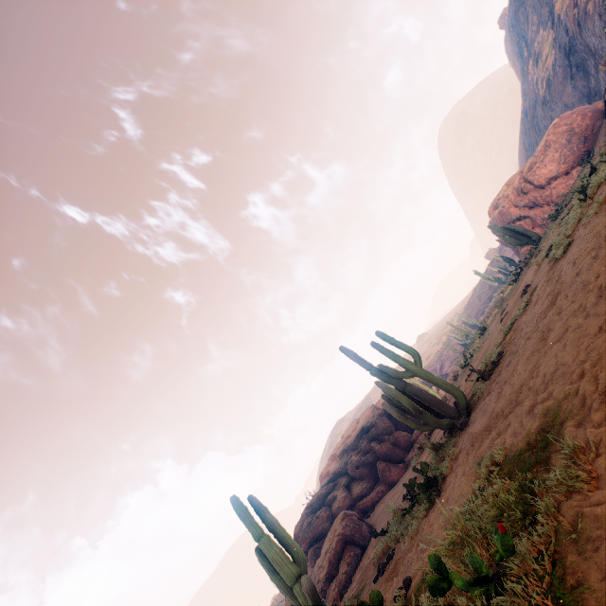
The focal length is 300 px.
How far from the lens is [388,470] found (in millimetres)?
16547

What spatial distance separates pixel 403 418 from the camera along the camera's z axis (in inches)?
319

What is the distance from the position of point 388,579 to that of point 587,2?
44602mm

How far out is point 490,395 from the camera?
6297mm

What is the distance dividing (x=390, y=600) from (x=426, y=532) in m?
1.04

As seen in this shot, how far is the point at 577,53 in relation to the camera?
32.1 meters

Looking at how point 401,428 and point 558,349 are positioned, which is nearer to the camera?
point 558,349

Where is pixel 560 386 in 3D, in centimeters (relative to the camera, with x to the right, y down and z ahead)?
(250, 82, 295)

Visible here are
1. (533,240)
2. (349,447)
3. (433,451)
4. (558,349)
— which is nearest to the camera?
(558,349)

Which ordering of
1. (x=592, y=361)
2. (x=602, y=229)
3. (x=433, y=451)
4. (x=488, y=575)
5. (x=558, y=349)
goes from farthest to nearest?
(x=433, y=451) > (x=602, y=229) > (x=558, y=349) > (x=592, y=361) > (x=488, y=575)

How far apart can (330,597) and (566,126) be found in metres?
31.5

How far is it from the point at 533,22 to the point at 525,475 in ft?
260

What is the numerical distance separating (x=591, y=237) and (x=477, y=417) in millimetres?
4011

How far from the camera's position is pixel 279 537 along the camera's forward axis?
7.27 m

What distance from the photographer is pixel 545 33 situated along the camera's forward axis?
4628 centimetres

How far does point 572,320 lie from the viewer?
374 cm

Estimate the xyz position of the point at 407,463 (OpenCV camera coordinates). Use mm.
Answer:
(5611, 8607, 16250)

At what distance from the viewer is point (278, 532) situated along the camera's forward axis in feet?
24.1

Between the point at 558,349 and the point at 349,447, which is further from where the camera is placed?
the point at 349,447

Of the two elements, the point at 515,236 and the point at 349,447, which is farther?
the point at 349,447

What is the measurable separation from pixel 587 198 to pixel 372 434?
15.7 m

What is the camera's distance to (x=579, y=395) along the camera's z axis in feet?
7.91

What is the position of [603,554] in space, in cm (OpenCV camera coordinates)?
(136, 114, 137)
